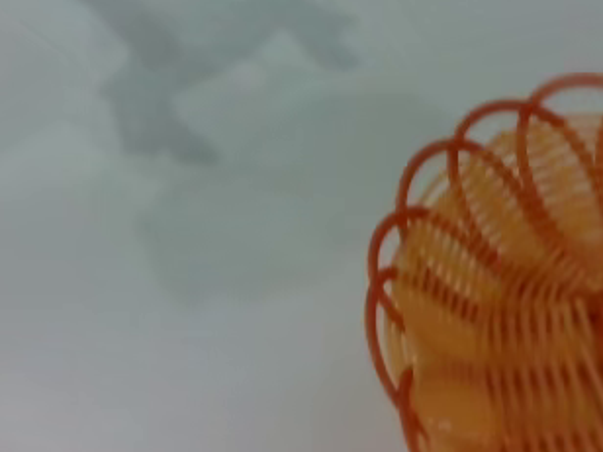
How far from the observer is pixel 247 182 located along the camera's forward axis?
44.4 cm

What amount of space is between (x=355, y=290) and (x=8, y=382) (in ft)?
0.386

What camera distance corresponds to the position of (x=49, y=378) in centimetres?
39.3

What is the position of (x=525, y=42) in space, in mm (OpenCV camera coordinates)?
(91, -75, 479)

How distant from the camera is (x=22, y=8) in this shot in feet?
1.810

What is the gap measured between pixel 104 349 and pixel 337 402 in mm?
83

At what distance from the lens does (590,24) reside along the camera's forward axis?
480 mm

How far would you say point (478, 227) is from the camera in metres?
0.380

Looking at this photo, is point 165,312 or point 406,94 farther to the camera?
point 406,94

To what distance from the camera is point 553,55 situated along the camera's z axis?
46.9cm

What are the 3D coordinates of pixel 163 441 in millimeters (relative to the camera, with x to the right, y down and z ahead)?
(-42, 66, 368)

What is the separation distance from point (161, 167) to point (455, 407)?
0.168 m

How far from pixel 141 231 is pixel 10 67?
0.430 ft

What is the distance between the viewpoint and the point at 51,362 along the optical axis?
0.397m

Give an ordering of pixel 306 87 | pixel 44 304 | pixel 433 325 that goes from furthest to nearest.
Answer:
pixel 306 87 > pixel 44 304 > pixel 433 325

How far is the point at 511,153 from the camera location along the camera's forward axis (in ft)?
1.258

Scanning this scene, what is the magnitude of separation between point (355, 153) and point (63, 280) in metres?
0.117

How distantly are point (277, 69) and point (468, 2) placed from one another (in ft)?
0.290

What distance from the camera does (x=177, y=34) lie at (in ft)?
1.703

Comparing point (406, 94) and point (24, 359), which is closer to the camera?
point (24, 359)

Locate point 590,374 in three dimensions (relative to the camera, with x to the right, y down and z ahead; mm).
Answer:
(85, 44, 350)

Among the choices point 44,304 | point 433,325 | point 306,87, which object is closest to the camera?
point 433,325

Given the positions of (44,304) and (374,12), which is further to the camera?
(374,12)
